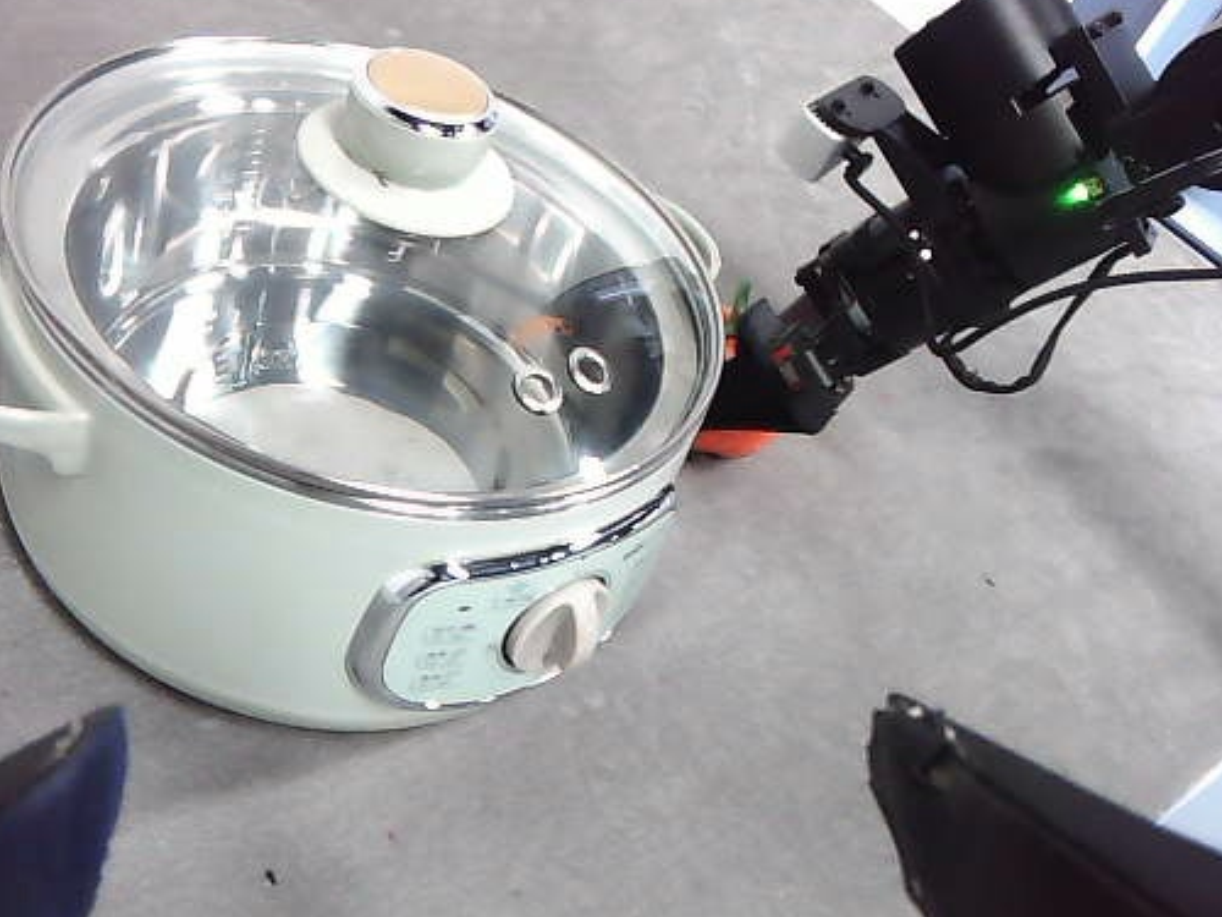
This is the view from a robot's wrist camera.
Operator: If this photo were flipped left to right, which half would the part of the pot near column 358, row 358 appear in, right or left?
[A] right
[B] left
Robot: A
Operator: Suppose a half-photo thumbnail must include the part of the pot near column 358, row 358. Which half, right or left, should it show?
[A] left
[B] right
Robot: A
